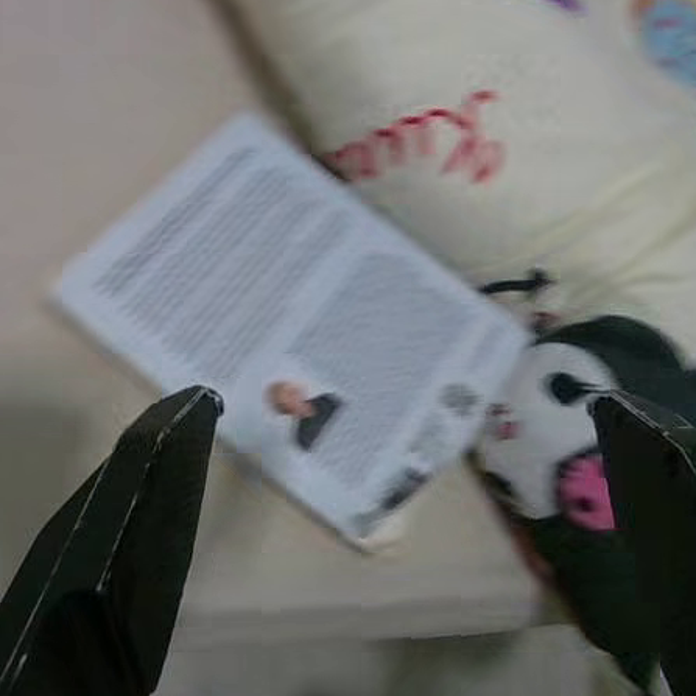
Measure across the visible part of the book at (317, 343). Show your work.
Real span ≈ 19.9 cm
Endpoints: (139, 204), (459, 455)
Apparent span = sqrt((459 - 139)^2 + (455 - 204)^2) = 407 px
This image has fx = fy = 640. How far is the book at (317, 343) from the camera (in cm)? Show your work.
Depth = focal length * real span / apparent span = 640 * 19.9 / 407 = 31.3 cm
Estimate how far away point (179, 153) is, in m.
0.330
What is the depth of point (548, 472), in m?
0.323
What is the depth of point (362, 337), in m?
0.321
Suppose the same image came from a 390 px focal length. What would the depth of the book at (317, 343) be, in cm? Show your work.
Depth = focal length * real span / apparent span = 390 * 19.9 / 407 = 19.1 cm
